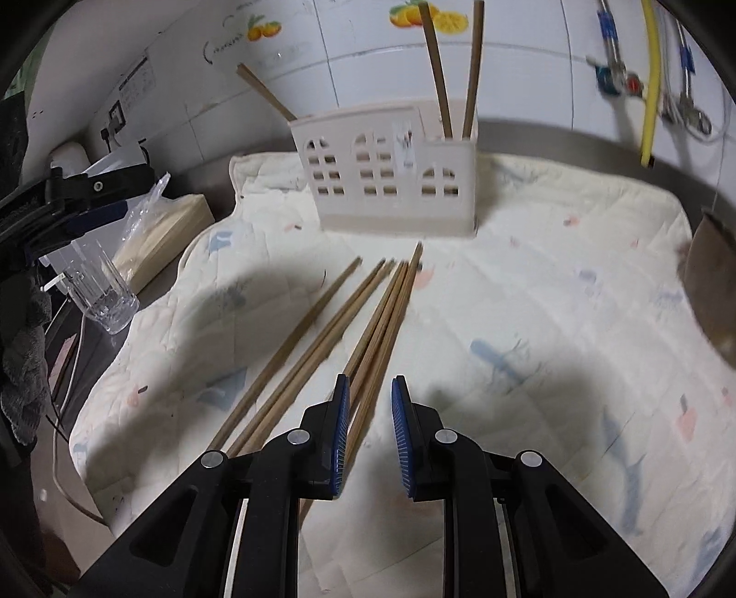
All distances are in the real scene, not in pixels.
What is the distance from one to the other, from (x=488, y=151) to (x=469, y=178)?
0.382 ft

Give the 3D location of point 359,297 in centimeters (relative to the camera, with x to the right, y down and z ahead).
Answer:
(-0.6, -1.3, 23.8)

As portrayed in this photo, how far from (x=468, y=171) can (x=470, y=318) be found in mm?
140

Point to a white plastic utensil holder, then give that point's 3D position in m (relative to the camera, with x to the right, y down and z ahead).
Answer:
(391,184), at (0.025, -0.128, 0.263)

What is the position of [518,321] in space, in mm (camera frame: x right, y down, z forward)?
(116, 7, 194)

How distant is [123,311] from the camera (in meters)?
0.31

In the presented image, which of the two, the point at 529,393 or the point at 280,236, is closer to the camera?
the point at 529,393

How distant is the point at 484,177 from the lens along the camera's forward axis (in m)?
0.31

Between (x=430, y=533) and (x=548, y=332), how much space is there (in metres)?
0.16

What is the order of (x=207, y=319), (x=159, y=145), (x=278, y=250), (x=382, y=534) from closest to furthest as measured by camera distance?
1. (x=382, y=534)
2. (x=207, y=319)
3. (x=278, y=250)
4. (x=159, y=145)

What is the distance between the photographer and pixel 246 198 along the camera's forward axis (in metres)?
0.43

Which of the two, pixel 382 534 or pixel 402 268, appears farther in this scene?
pixel 402 268

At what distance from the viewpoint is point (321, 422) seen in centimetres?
8.9

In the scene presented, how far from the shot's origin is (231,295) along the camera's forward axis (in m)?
0.28

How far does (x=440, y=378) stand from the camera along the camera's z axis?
0.18 metres

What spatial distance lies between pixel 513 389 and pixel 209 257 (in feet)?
1.29

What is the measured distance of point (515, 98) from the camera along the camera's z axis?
247 millimetres

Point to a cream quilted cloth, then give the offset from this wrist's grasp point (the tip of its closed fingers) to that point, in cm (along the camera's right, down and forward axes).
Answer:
(529, 299), offset (13.4, -4.7, 7.8)

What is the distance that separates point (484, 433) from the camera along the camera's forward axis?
0.14 meters

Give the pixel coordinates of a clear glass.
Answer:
(104,290)
